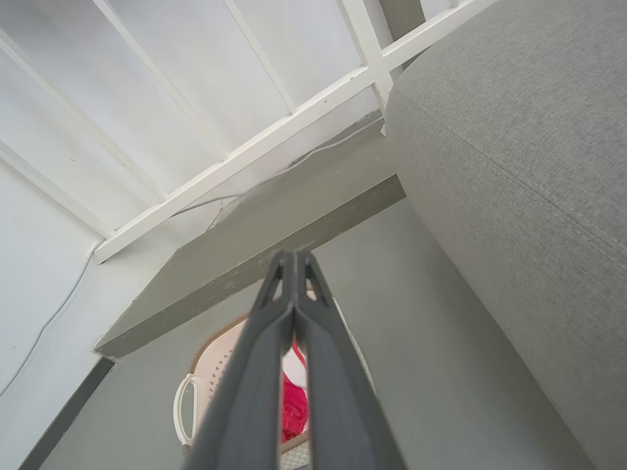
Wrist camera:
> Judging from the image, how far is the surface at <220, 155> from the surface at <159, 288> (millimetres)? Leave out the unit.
433
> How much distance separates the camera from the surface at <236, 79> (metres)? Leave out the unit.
0.875
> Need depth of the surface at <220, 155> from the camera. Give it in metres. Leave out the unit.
0.731
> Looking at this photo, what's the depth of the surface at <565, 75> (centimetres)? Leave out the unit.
25.4
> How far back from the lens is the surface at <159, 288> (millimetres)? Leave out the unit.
881
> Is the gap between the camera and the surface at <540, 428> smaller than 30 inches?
Yes.
